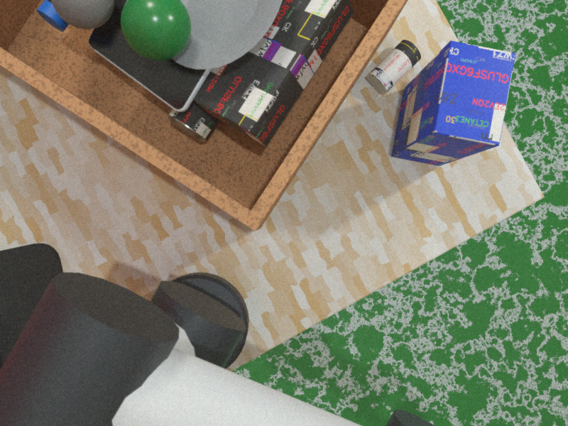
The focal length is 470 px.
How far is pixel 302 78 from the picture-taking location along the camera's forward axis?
0.49 meters

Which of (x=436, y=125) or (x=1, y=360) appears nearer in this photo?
(x=436, y=125)

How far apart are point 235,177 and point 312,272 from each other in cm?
15.4

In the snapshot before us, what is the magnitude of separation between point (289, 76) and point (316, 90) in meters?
0.12

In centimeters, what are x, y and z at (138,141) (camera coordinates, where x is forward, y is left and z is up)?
(41.9, 13.1, 6.4)

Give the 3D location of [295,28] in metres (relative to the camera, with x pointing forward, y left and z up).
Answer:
(0.479, -0.011, 0.190)

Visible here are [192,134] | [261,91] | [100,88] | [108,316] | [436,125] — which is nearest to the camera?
[108,316]

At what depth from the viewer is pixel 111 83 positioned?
0.59 meters

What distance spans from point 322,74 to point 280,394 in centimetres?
39.4

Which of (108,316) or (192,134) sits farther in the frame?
(192,134)

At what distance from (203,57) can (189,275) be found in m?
0.25

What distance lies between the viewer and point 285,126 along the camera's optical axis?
58.9cm

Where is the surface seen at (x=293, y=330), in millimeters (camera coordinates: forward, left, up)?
(588, -12, -148)

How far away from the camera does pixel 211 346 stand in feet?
1.35

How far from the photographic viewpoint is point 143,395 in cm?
30.2

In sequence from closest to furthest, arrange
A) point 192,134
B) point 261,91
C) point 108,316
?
point 108,316 → point 261,91 → point 192,134

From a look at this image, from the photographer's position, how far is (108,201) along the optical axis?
586mm

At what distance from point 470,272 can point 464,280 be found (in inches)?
1.12

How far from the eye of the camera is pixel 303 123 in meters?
0.59

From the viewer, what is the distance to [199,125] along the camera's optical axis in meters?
0.54

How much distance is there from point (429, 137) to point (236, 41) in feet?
0.69

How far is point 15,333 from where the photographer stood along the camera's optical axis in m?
0.57

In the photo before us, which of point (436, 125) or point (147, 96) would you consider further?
point (147, 96)
